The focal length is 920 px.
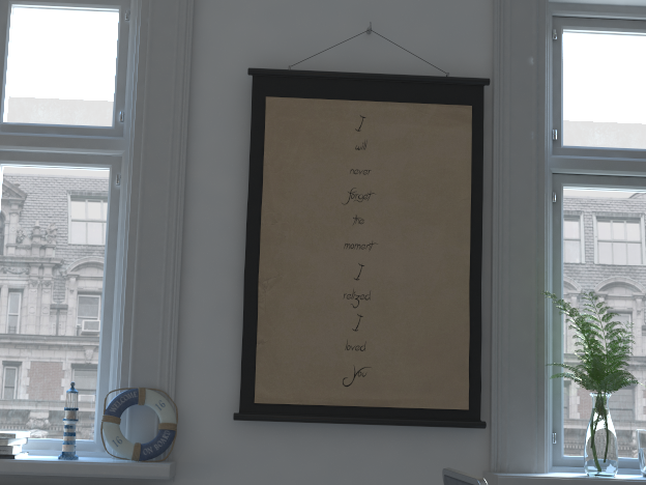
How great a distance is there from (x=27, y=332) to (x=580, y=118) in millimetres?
2013

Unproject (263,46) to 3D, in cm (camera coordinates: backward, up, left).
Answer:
(-308, 65, 20)

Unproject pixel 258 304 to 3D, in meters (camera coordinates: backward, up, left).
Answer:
(-2.88, -0.19, 0.20)

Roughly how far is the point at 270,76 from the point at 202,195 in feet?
1.46

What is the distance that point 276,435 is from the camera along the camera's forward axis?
9.36 feet

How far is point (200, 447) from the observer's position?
2.83 m

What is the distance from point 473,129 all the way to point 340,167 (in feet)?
1.50

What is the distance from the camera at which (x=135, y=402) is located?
2783 mm

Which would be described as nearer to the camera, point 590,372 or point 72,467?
point 72,467

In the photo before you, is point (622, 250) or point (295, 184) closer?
point (295, 184)

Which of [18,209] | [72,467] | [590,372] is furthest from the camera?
[18,209]

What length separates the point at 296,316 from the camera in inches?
114

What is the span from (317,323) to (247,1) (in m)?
1.10

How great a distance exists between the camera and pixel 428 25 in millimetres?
3133

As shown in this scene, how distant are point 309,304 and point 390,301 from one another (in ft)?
0.85

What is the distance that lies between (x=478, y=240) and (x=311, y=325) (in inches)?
23.8

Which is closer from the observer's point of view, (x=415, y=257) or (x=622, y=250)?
(x=415, y=257)

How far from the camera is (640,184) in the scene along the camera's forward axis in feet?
10.4

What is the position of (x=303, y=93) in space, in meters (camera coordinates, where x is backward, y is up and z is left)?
(-3.01, 0.48, 0.06)

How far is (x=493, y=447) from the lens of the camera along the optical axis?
2.86m

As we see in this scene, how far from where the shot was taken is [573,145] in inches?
127

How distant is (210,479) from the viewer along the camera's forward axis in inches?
111

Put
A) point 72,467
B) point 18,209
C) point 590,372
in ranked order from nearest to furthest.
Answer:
point 72,467
point 590,372
point 18,209
